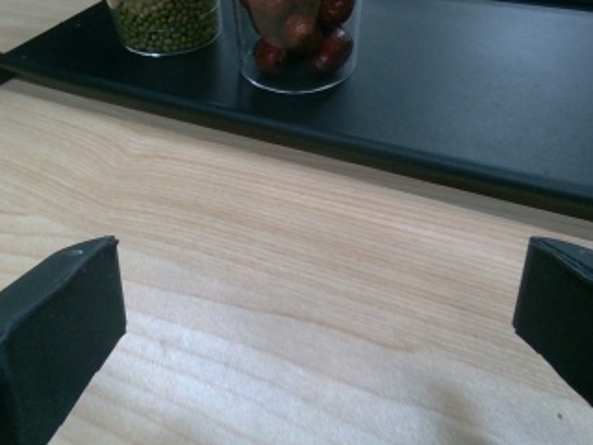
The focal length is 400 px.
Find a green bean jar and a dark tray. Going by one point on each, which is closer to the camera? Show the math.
Green bean jar: pixel (164, 26), depth: about 22.3 cm
Dark tray: pixel (504, 101), depth: about 19.4 cm
Depths: 19.4 < 22.3
Closer to the camera: dark tray
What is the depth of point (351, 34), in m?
0.20
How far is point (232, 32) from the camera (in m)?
0.25
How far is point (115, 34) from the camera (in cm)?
25.6
